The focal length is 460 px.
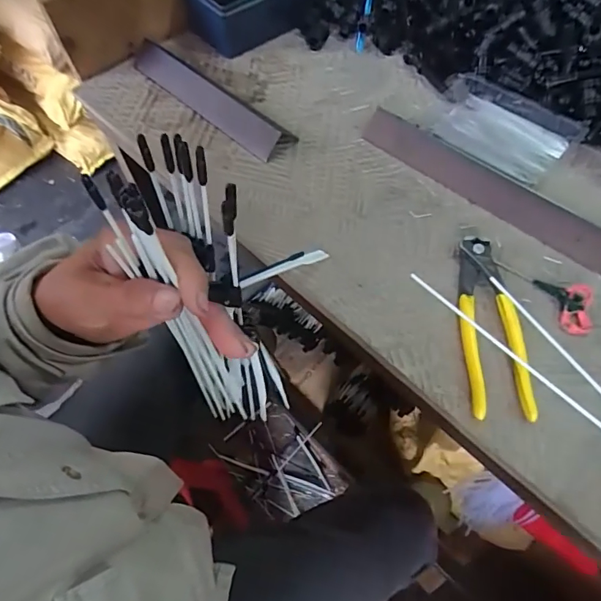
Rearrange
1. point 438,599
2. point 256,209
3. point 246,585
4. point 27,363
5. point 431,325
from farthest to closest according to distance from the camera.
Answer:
point 438,599, point 246,585, point 256,209, point 431,325, point 27,363

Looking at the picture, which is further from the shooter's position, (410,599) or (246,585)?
(410,599)

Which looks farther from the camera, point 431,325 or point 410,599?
point 410,599

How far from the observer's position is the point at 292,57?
60.8 centimetres

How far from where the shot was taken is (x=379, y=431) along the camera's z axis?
3.161 ft

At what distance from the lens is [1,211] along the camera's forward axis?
1683mm

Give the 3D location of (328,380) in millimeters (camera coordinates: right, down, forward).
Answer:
(66, 190, 1085)

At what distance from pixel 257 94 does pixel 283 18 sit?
0.149 meters

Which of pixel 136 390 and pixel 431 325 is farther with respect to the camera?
pixel 136 390

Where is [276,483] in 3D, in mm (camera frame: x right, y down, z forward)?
(-56, 432, 1086)

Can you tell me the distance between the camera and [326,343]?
1.024 metres

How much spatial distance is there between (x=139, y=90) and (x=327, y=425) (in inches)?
29.00

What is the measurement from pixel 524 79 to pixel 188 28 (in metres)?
0.451

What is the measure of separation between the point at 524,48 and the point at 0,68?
1821 mm

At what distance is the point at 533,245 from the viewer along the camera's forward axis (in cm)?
43.8

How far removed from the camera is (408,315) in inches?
15.66

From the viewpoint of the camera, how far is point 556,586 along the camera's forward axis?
3.074 ft

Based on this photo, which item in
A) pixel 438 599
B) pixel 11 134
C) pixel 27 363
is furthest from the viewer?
pixel 11 134

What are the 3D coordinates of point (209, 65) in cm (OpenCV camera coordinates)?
(-12.0, -30.8, 60.2)

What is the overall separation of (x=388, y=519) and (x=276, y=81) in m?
0.551

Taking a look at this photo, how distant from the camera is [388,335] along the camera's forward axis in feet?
1.282

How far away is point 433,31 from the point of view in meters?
0.574

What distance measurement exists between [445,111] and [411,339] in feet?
0.980
